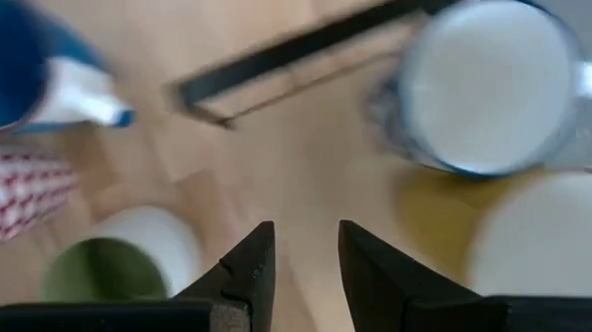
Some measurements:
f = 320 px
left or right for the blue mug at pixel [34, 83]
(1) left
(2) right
(1) left
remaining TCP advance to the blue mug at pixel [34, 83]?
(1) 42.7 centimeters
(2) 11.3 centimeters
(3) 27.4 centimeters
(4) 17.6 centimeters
(4) 17.6 centimeters
